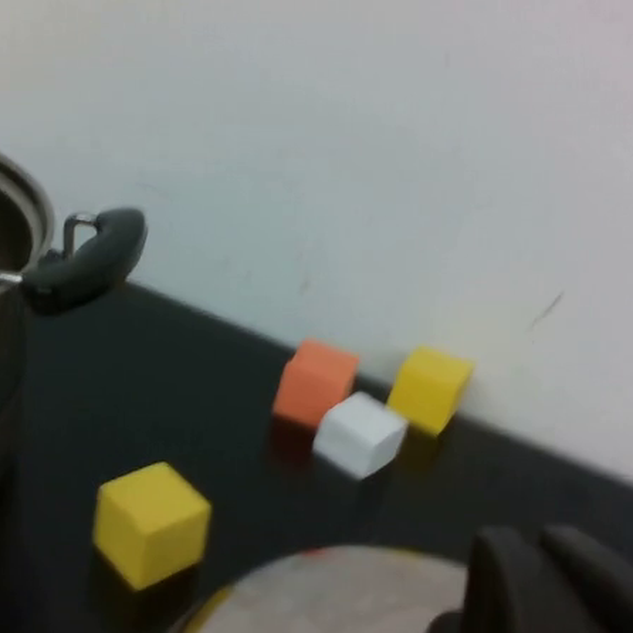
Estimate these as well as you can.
Prompt: Find the true width of the yellow cube seen at x=152, y=518. (in centimetres) Just the number.
Response: 5.2

Prompt: What's the distance to the white cube seen at x=359, y=433 from the camera position in centimetres? Just the number.
Response: 45.9

Prompt: Width of the white cube seen at x=359, y=433 please. (in centimetres) Just the number.
Response: 4.6

Prompt: What is the depth value of the yellow cube seen at x=152, y=518 in centimetres? Just the number.
Response: 35.8

